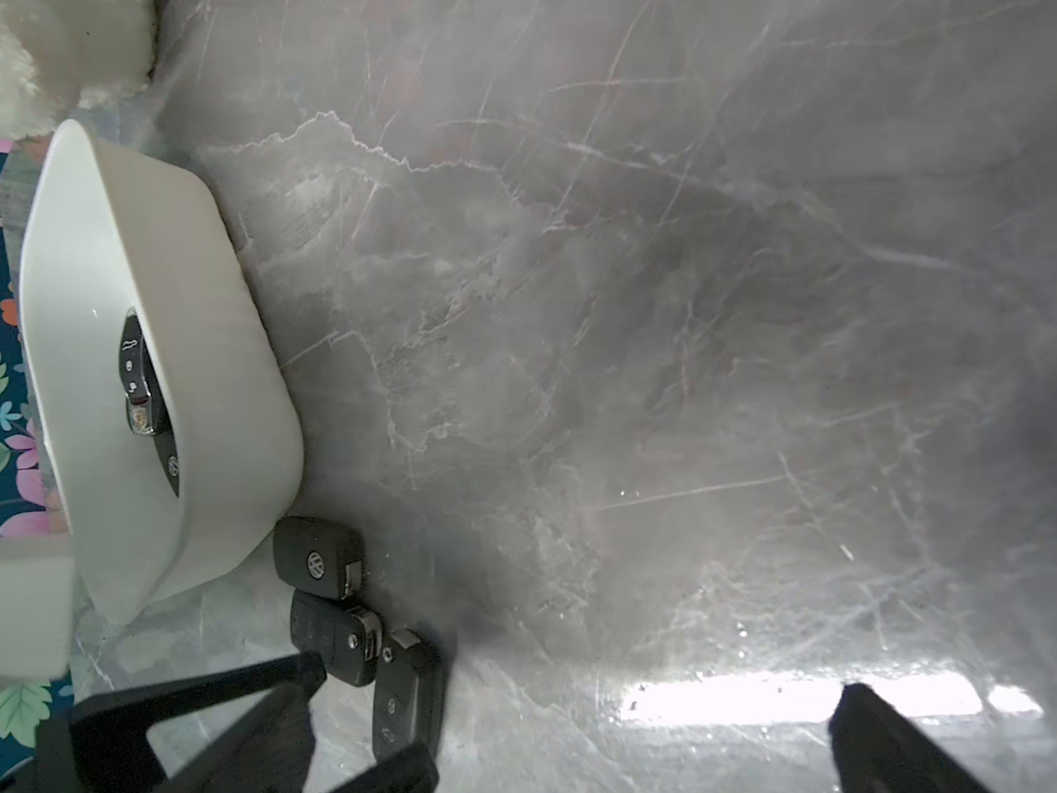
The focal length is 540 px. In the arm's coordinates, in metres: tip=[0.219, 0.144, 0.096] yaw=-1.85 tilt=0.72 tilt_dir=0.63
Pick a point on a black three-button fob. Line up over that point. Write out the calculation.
Black three-button fob: at (317, 548)
Going straight down, the gripper lands at: (719, 571)
Error right in the image ≈ -0.193 m
Error up in the image ≈ -0.021 m, after correcting for the viewing angle (in raw pixels, the point is above the landing spot)
Image right, in the arm's axes = (cos(yaw), sin(yaw)) = (cos(-1.85), sin(-1.85)) = (-0.276, -0.961)
Image up, in the arm's axes = (-sin(yaw), cos(yaw)) = (0.961, -0.276)
Move = error right · image right + error up · image up = -0.193 · (-0.276, -0.961) + (-0.021) · (0.961, -0.276) = (0.033, 0.191) m
New position = tip + move = (0.219, 0.144) + (0.033, 0.191) = (0.252, 0.335) m
Length of the move = √(0.033² + 0.191²) = 0.194 m
Lined up already (within 0.02 m)? 0.194 ≥ 0.02, so no
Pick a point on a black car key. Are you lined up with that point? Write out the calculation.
Black car key: at (412, 674)
Going straight down, the gripper lands at: (719, 571)
Error right in the image ≈ -0.123 m
Error up in the image ≈ -0.060 m
Image right, in the arm's axes = (cos(yaw), sin(yaw)) = (cos(-1.85), sin(-1.85)) = (-0.276, -0.961)
Image up, in the arm's axes = (-sin(yaw), cos(yaw)) = (0.961, -0.276)
Move = error right · image right + error up · image up = -0.123 · (-0.276, -0.961) + (-0.060) · (0.961, -0.276) = (-0.024, 0.135) m
New position = tip + move = (0.219, 0.144) + (-0.024, 0.135) = (0.195, 0.279) m
Length of the move = √((-0.024)² + 0.135²) = 0.137 m
Lined up (within 0.02 m)? 0.137 ≥ 0.02, so no
